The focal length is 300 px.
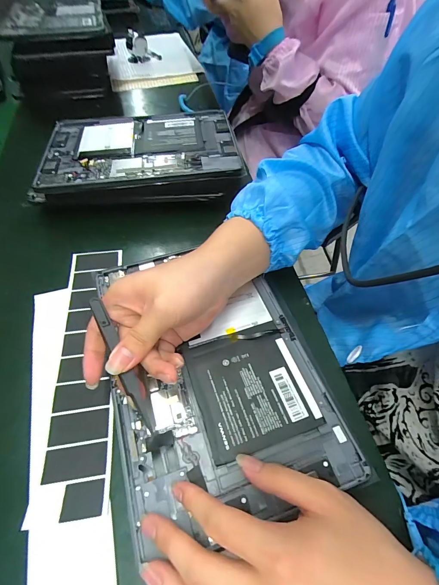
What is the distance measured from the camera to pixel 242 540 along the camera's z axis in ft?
0.54

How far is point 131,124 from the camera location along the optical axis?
1.487ft

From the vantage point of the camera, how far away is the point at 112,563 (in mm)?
207

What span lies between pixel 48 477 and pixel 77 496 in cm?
3.0

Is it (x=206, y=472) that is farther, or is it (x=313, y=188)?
(x=313, y=188)

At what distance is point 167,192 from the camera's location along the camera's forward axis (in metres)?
0.38

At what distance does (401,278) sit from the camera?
0.19m

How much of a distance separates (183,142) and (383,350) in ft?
1.19

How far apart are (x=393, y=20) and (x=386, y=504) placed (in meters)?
0.61

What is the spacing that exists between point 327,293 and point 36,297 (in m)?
0.39

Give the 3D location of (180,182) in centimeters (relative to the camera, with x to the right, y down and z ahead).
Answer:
(-4.9, -13.7, 37.5)

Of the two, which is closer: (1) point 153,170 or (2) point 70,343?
(2) point 70,343

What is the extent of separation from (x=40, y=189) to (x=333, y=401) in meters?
0.39

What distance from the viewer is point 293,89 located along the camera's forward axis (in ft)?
1.65

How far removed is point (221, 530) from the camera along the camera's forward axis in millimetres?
171

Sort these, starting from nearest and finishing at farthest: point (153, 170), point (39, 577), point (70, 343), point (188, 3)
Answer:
1. point (39, 577)
2. point (70, 343)
3. point (153, 170)
4. point (188, 3)

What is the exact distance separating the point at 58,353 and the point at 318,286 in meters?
0.38

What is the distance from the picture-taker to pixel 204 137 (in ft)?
1.41

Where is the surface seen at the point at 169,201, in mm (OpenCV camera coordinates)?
(-66, -120, 396)

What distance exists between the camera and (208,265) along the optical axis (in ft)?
0.79

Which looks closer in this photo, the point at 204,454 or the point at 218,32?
the point at 204,454

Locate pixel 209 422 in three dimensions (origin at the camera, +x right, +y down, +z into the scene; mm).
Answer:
(-8, 102, 238)

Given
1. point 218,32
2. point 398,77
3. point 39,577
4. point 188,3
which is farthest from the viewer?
point 218,32
